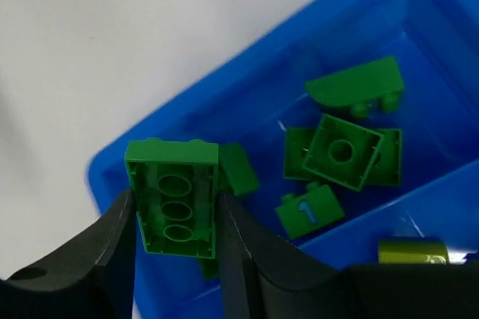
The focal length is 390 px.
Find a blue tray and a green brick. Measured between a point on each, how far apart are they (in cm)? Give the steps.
Blue tray: at (416, 6), depth ≈ 18.8 cm
Green brick: at (343, 151), depth ≈ 20.7 cm
Gap in the image plane ≈ 7.7 cm
Depth gap = 20.7 − 18.8 = 1.9 cm
Straight-line distance = √(gap in the image plane² + depth gap²) = √(7.7² + 1.9²) = 7.9 cm
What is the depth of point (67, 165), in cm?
33.2
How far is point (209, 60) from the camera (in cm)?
28.5
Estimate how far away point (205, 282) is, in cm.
23.5
